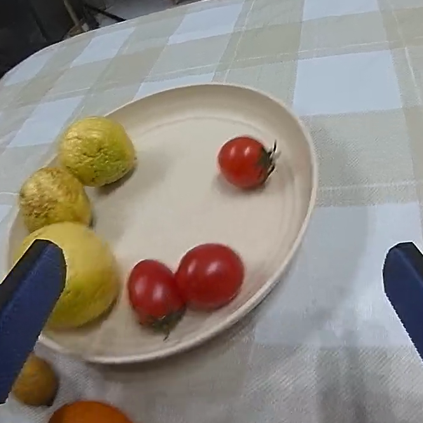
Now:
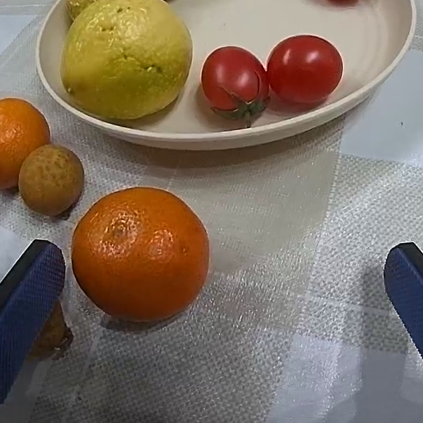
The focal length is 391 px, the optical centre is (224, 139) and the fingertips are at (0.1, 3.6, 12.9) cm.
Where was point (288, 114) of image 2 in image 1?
[202, 317]
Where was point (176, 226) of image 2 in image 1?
out of view
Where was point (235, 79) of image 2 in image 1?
[151, 294]
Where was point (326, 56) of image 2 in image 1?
[226, 264]
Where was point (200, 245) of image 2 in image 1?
out of view
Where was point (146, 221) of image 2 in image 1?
out of view
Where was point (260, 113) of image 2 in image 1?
[177, 320]
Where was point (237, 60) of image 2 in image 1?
[151, 276]
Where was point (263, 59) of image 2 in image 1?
[173, 271]
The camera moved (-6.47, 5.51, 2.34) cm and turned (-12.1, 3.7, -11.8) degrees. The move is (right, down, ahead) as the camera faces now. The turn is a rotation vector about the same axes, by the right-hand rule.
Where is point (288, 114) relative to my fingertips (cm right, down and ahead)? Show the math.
In image 1: (202, 317)
Lens distortion: noticeable, but triangulation still works here
With the camera's turn undone = (202, 317) rotated by (12.1, -3.7, 11.8) degrees = (153, 216)
Disparity in x = 153 - 288 = -135 px
Pixels from centre = 153 - 224 = -71 px
Depth = (focal length * move right - pixels from centre * move ahead) / disparity = (391 * (-6.47) - (-71) * 2.34) / (-135) = (-2529.77 - (-166.14)) / (-135) = -2363.63 / (-135) = 17.5 cm
Right of the camera = (x - centre x) * depth / focal length = (288 - 224) * 17.5 / 391 = 2.9 cm
Down from the camera = (y - centre y) * depth / focal length = (114 - 139) * 17.5 / 391 = -1.1 cm
Offset = (right, down, depth) - fingertips = (2.9, -1.1, 17.5) - (0.1, 3.6, 12.9) = (2.8, -4.7, 4.6) cm
Is that point where the fingertips would close? no
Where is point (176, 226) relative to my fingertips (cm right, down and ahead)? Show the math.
In image 1: out of view, so can't triangulate
Estimated depth ~ 11.8 cm
Right of the camera = (x - centre x) * depth / focal length = (176 - 224) * 11.8 / 391 = -1.4 cm
Down from the camera = (y - centre y) * depth / focal length = (226 - 139) * 11.8 / 391 = 2.6 cm
Offset = (right, down, depth) - fingertips = (-1.4, 2.6, 11.8) - (0.1, 3.6, 12.9) = (-1.5, -1.0, -1.1) cm
Is that point where the fingertips would close? maybe
